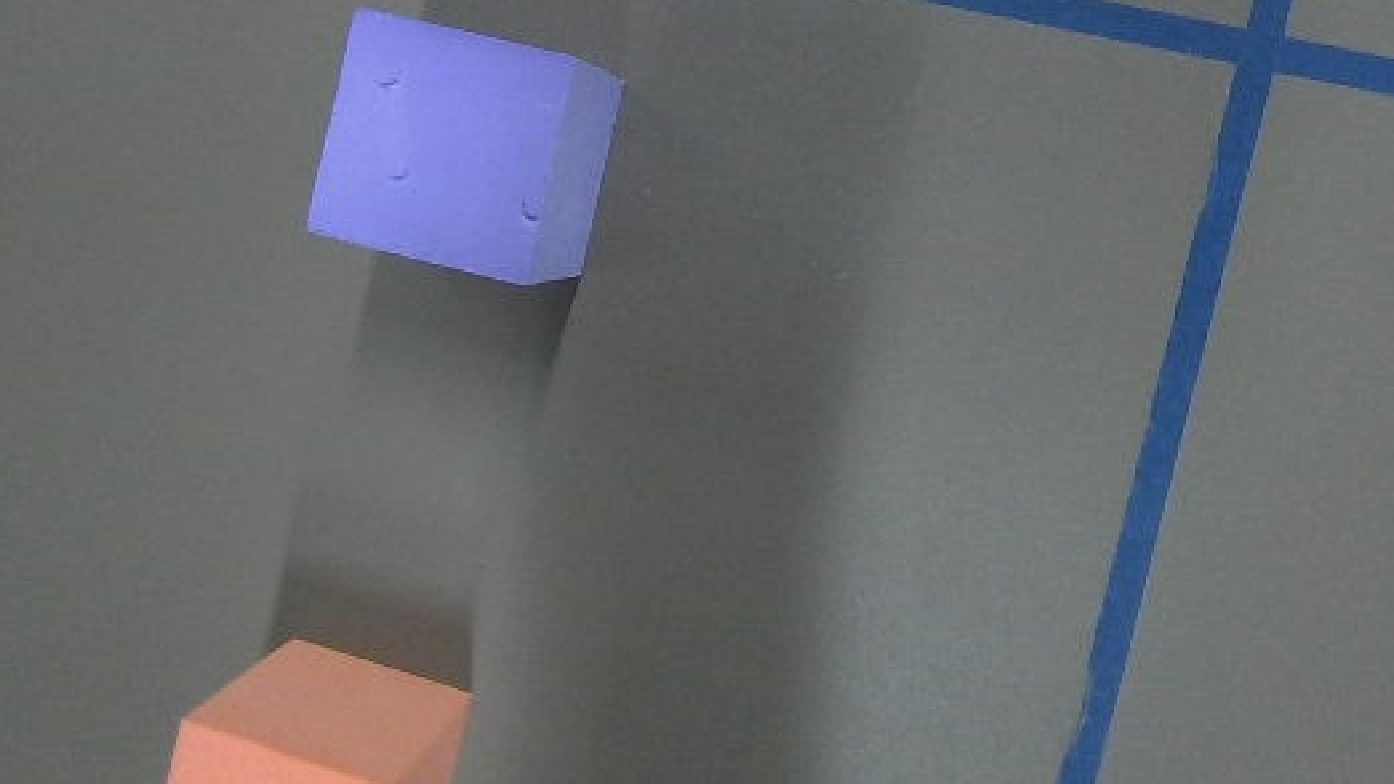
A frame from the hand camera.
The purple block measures 3 in across.
